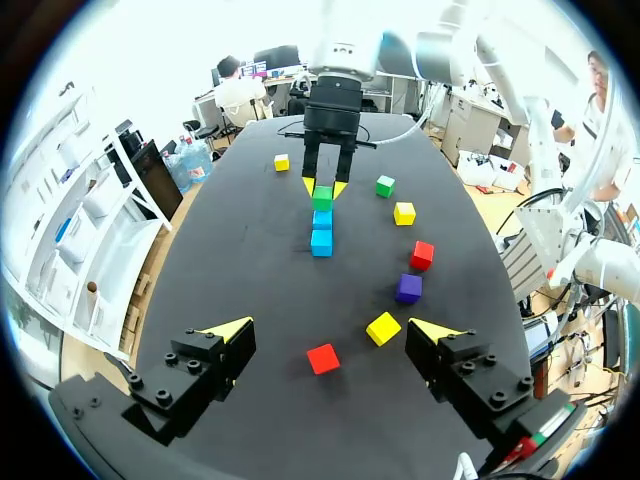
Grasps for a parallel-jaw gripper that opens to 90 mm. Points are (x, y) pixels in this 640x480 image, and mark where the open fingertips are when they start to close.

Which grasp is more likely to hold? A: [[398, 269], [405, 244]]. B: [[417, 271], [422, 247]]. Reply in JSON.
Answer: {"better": "B", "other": "slips"}

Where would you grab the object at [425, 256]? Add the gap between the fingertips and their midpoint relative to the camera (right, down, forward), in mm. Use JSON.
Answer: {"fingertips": [[405, 254], [434, 263]], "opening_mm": 52, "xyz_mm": [145, 23, 316]}

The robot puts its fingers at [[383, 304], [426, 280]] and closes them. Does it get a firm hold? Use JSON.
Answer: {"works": true}

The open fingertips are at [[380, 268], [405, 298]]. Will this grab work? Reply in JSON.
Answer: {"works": false, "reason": "finger_hits_object"}

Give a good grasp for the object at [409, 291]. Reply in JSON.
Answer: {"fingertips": [[388, 288], [423, 294]]}

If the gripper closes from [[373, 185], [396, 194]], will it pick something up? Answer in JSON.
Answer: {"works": true}

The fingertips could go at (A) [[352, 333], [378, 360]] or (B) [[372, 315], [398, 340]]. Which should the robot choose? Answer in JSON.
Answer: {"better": "B", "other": "misses"}

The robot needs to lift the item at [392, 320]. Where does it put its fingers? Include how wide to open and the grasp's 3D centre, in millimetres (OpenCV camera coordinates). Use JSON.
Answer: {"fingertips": [[371, 307], [396, 352]], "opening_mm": 71, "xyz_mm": [71, 112, 254]}

